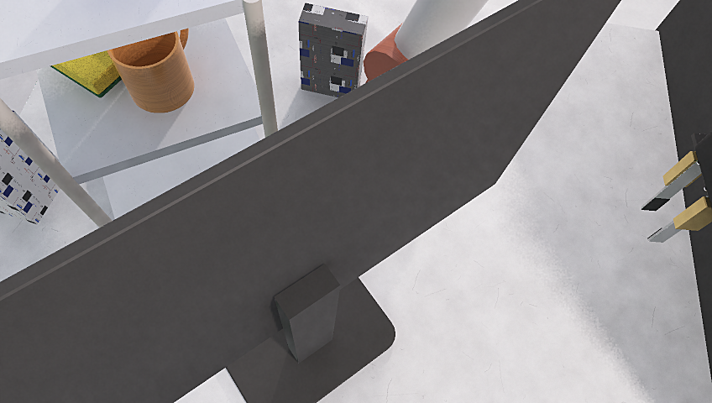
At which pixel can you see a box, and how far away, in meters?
[331, 49], 0.794 meters

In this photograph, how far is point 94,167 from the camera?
1.929 feet

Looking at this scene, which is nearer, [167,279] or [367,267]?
[167,279]

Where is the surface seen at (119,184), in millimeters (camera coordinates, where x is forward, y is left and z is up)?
(782, 358, 26)

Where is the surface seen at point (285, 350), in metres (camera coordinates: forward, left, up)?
(0.703, 0.095, -0.203)

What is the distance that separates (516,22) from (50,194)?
726 millimetres

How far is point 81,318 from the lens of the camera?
10.74 inches

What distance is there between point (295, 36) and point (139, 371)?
2.312 ft

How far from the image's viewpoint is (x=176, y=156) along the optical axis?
2.654 feet

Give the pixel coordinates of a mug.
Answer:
[157,79]

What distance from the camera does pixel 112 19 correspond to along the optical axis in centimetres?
44.5

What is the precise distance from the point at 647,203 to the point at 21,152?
834 millimetres

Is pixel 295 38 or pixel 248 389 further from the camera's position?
pixel 295 38

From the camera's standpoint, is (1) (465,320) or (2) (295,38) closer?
(1) (465,320)

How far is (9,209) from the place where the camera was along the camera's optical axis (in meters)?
0.730

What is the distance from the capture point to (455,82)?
1.089 ft

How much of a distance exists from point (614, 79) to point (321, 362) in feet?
2.421

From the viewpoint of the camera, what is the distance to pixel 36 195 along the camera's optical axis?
2.436 feet

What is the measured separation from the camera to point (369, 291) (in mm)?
747
